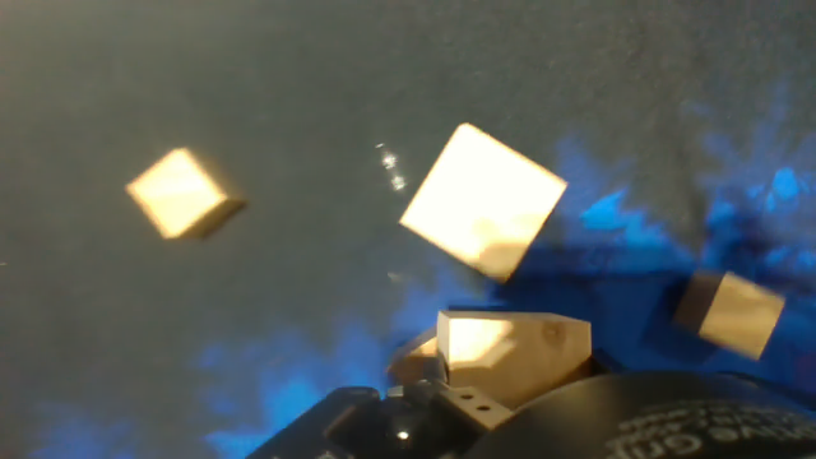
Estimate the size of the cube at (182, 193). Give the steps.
Real span ≈ 4.1 cm
Opposite edges: (158, 162), (211, 230)
Apparent span = sqrt((211 - 158)^2 + (230 - 162)^2) = 86 px
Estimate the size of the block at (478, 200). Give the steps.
Real span ≈ 5.0 cm
Opposite edges: (431, 171), (535, 235)
Apparent span = sqrt((535 - 431)^2 + (235 - 171)^2) = 122 px
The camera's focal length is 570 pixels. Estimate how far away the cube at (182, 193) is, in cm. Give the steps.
Depth = focal length * real span / apparent span = 570 * 4.1 / 86 = 27.2 cm
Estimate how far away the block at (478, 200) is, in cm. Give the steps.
Depth = focal length * real span / apparent span = 570 * 5.0 / 122 = 23.4 cm
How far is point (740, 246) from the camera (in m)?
0.285
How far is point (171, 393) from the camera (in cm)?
29.5
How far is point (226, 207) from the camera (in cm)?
27.6
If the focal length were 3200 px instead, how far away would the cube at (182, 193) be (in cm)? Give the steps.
Depth = focal length * real span / apparent span = 3200 * 4.1 / 86 = 152.6 cm
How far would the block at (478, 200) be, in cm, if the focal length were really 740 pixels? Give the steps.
Depth = focal length * real span / apparent span = 740 * 5.0 / 122 = 30.3 cm
